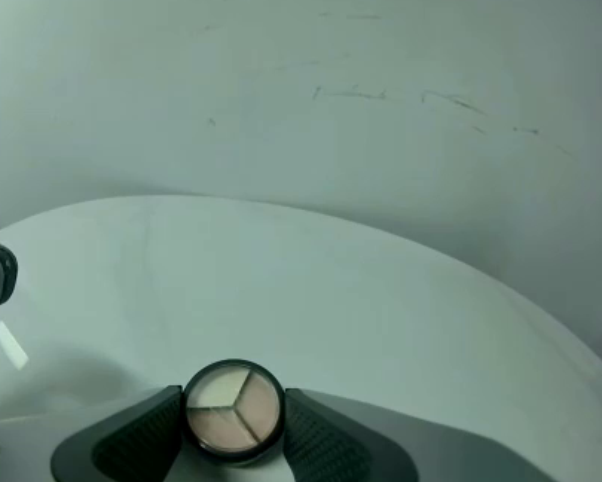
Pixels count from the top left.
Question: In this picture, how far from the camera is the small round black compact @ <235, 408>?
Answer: I'd estimate 8.6 centimetres.

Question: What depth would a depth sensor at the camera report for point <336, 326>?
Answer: Close to 15.7 centimetres.

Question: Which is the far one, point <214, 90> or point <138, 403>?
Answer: That's point <214, 90>.

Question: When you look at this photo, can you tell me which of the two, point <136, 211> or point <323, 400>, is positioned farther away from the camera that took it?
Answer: Point <136, 211>, I'd say.

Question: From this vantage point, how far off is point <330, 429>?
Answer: Maybe 6.5 centimetres.

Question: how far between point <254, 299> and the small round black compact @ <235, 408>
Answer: About 9.1 centimetres, straight-line.

